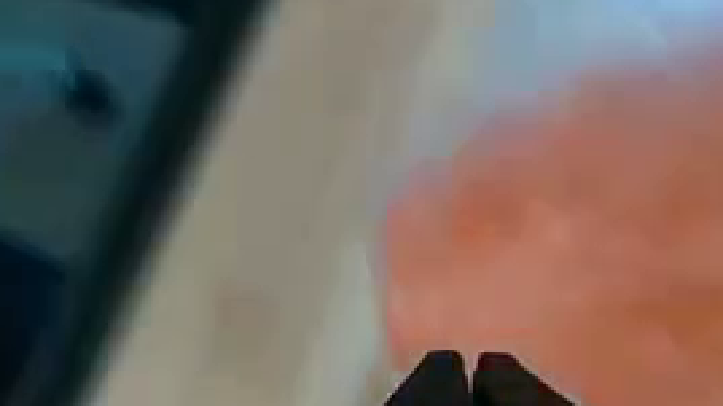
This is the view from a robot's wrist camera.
**Question:** Can you tell how far the spot at (431,380) is from the camera in cm? Digits only.
**Answer:** 9.5

**Question:** Give me the direct distance from the spot at (404,404) to the spot at (176,404). [cm] Digits only.
**Answer:** 11.0

**Question:** If I'm looking through this camera, how far away is the spot at (286,280) in cm? Digits only.
**Answer:** 18.8

**Question:** Distance of the spot at (176,404) from the lens in cm? Digits only.
**Answer:** 18.6

**Question:** Could you tell me how far apart the spot at (275,315) and the spot at (339,267) really are in cm? Digits only.
**Answer:** 1.7

**Question:** Give me the depth of the spot at (404,404). [cm] Digits only.
**Answer:** 8.8

